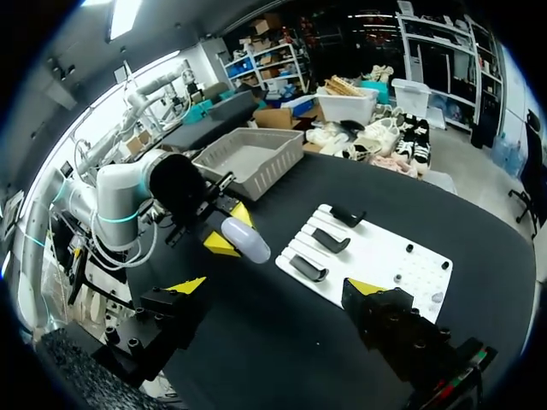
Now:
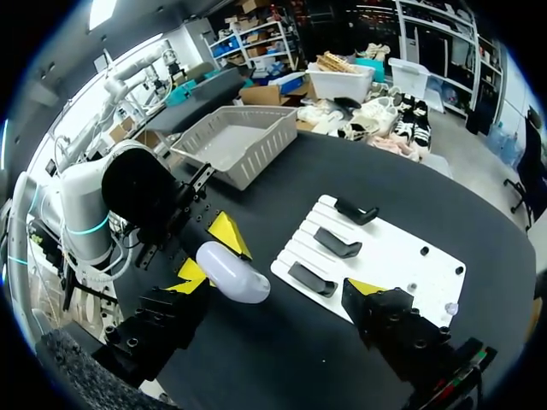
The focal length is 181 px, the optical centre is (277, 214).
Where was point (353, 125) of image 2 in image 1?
[356, 147]
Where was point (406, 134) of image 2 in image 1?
[406, 153]
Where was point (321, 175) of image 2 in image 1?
[322, 188]
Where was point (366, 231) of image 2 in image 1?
[357, 232]
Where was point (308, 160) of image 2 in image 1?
[311, 176]
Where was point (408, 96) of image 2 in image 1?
[409, 116]
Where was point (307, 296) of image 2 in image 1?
[304, 285]
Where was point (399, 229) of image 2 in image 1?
[386, 230]
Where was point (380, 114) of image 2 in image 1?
[383, 135]
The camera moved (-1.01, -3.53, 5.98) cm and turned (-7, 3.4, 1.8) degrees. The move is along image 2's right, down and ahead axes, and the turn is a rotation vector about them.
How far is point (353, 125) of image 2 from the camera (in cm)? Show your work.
In image 1: (356, 147)
Lens distortion: too large to triangulate
Depth ≈ 63.0 cm
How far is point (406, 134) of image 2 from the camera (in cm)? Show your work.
In image 1: (406, 153)
Lens distortion: too large to triangulate
Depth ≈ 60.5 cm
